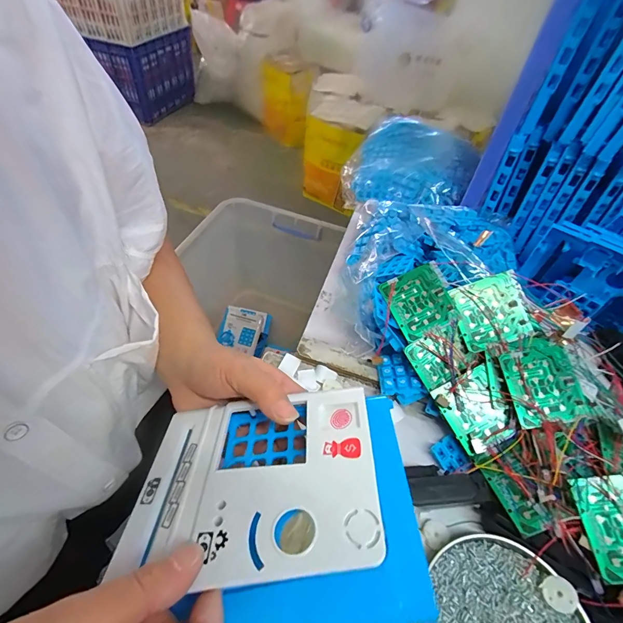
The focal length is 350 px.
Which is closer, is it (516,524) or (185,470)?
(185,470)

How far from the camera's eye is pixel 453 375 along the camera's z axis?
0.373 m

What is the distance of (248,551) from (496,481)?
0.253m

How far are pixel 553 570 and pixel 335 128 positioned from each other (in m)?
1.624

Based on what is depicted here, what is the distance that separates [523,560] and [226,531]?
26.6cm

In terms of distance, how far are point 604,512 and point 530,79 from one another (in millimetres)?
511

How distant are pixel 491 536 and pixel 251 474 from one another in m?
0.233

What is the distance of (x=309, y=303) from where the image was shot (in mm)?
1356

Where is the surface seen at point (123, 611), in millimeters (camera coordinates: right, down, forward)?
(-78, 125, 146)

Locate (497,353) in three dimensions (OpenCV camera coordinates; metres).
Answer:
(0.196, 0.044, 0.370)

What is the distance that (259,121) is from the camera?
7.520 ft

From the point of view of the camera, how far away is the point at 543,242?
17.79 inches

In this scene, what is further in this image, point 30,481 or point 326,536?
point 30,481

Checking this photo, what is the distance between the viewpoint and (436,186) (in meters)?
0.559

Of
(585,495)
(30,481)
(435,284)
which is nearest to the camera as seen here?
(30,481)

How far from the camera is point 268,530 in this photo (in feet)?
0.599

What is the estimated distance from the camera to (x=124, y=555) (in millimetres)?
185

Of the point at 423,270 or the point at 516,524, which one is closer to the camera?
the point at 516,524

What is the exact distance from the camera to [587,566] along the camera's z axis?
28.2 centimetres

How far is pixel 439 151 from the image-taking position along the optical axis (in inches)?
24.52

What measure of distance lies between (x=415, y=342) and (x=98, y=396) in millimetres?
292

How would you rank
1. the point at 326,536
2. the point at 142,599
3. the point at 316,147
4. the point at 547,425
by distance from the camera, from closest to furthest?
1. the point at 142,599
2. the point at 326,536
3. the point at 547,425
4. the point at 316,147

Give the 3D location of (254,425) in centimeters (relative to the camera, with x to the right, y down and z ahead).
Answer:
(-4.2, 8.4, 25.8)
